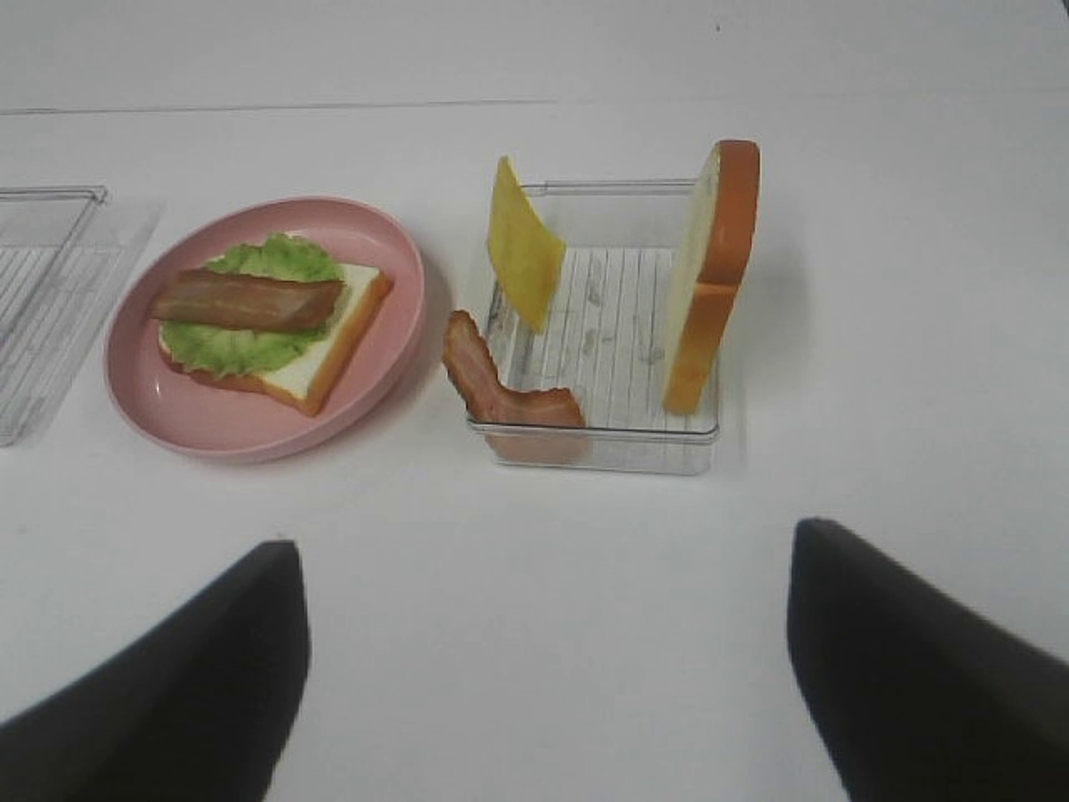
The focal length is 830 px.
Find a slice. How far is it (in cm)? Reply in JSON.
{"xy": [722, 218], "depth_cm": 38.9}
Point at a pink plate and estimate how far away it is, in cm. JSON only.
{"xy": [194, 418], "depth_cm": 51.0}
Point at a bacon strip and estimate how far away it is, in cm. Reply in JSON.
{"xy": [197, 296], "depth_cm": 53.9}
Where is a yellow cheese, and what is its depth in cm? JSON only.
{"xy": [525, 249], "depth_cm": 52.7}
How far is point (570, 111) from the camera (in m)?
0.66
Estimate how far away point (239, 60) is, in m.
0.75
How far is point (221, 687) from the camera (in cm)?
9.0
